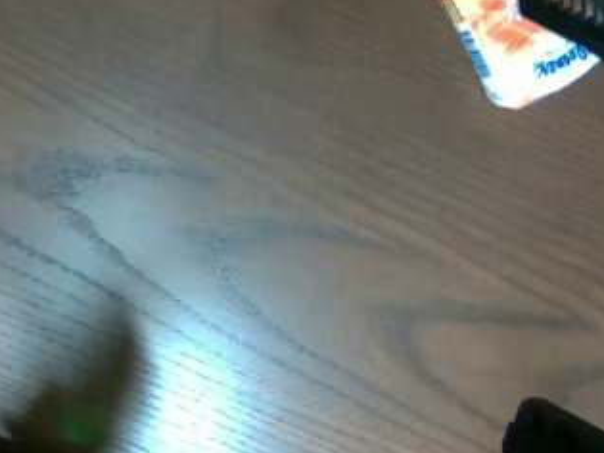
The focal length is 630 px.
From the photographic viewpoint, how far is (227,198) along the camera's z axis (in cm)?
32.8

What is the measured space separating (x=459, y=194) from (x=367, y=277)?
0.06 meters

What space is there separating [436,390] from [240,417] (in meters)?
0.11

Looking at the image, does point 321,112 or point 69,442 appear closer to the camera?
point 321,112

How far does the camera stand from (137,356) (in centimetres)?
34.3

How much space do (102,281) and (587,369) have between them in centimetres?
27.2

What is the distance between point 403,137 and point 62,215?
18.4 cm

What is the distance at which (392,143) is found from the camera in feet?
1.09

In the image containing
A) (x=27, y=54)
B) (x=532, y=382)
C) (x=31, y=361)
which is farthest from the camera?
(x=532, y=382)

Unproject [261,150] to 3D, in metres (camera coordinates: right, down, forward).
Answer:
(-0.022, -0.039, 0.324)

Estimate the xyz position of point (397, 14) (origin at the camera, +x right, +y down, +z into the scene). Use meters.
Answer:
(0.046, -0.105, 0.316)

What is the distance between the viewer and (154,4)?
30.1 cm

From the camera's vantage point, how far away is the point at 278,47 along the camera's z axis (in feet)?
1.03

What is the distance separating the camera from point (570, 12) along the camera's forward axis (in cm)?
25.9

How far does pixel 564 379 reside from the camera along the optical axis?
0.37 m

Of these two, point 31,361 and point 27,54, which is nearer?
point 27,54

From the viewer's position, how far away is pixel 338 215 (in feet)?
1.10

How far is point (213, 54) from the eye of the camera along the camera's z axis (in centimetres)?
31.0

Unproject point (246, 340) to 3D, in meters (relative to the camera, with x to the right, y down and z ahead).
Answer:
(-0.032, 0.063, 0.347)

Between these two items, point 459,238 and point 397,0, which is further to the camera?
point 459,238

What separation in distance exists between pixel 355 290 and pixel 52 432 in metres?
0.19

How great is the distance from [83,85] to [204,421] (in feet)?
0.65

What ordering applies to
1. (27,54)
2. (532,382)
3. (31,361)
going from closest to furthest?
(27,54), (31,361), (532,382)
